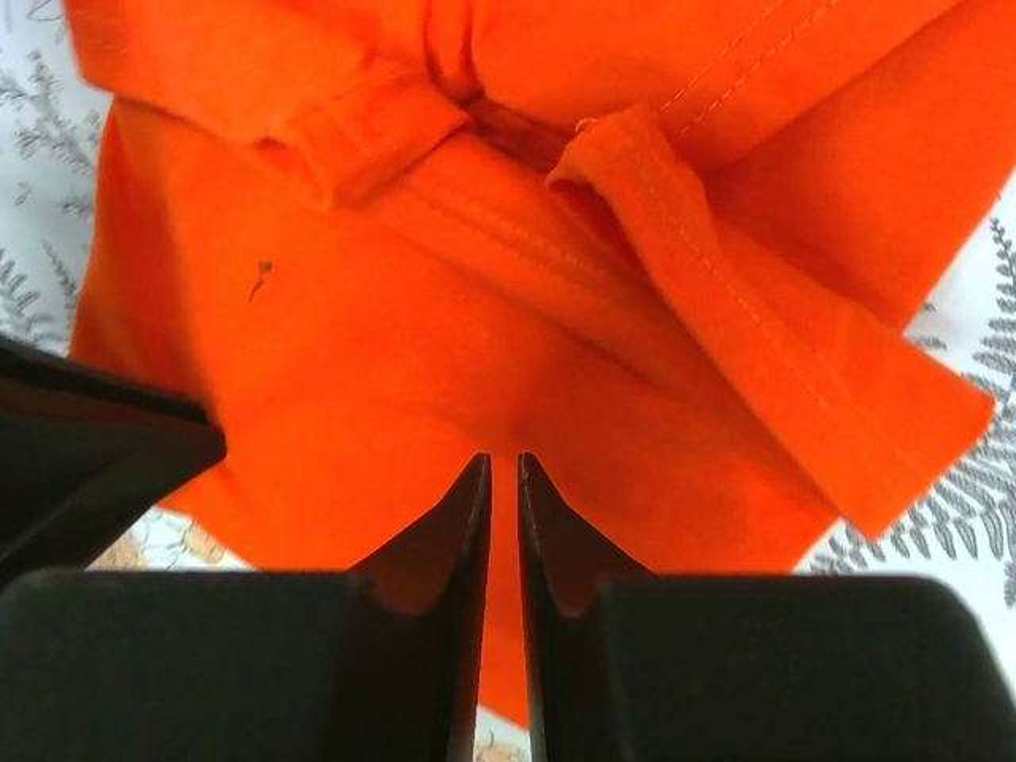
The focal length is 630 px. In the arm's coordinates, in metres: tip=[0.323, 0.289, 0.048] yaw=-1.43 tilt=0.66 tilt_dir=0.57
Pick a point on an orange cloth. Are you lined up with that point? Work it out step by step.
Orange cloth: at (343, 254)
Spot straight below the gripper: (531, 434)
Error right in the picture ≈ -0.053 m
Error up in the picture ≈ 0.047 m
Picture right, in the arm's axes = (cos(yaw), sin(yaw)) = (cos(-1.43), sin(-1.43)) = (0.140, -0.990)
Picture up, in the arm's axes = (-sin(yaw), cos(yaw)) = (0.990, 0.140)
Move = error right × picture right + error up × picture up = -0.053 × (0.140, -0.990) + 0.047 × (0.990, 0.140) = (0.039, 0.059) m
Goal = tip + move = (0.323, 0.289) + (0.039, 0.059) = (0.362, 0.348) m
Length of the move = √(0.039² + 0.059²) = 0.071 m
Lined up (within 0.02 m)? 0.071 ≥ 0.02, so no
